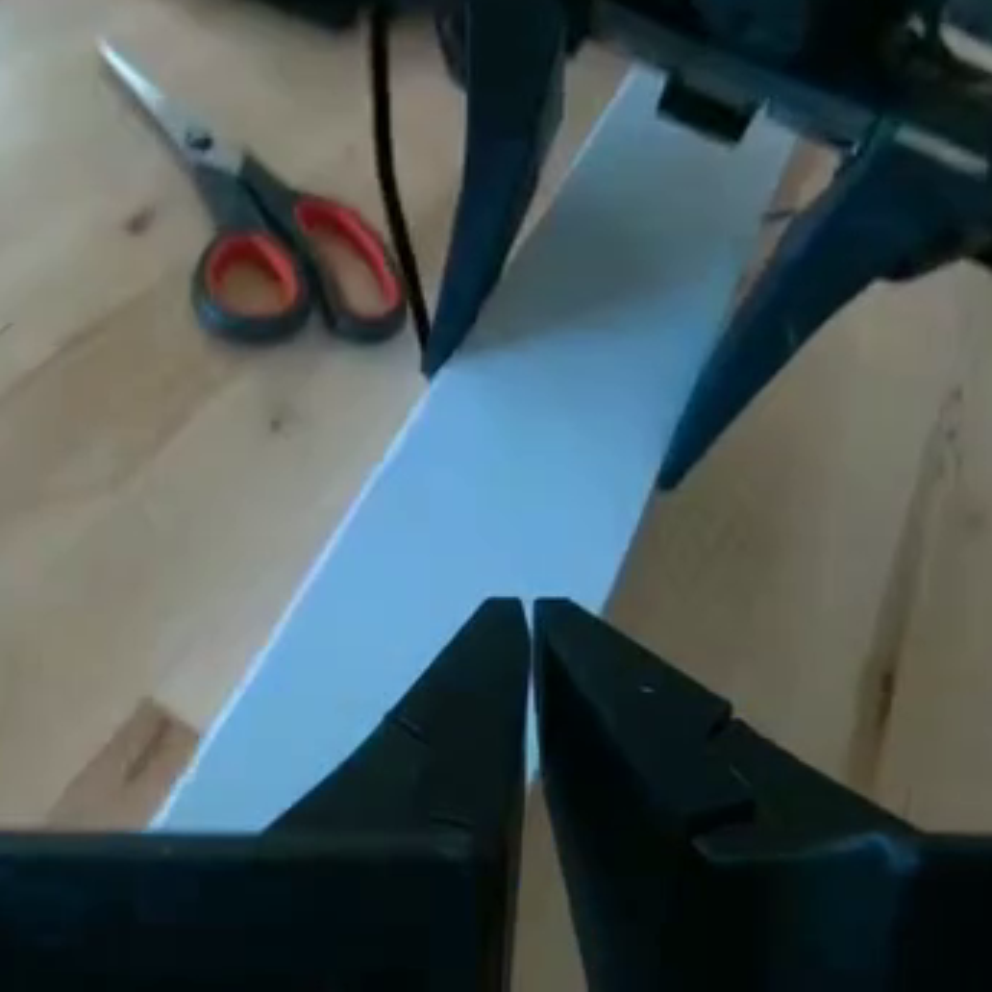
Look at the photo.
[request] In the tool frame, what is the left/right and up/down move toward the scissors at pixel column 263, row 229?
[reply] Left: 7.2 centimeters, up: 2.7 centimeters
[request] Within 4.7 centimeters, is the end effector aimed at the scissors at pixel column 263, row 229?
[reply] No
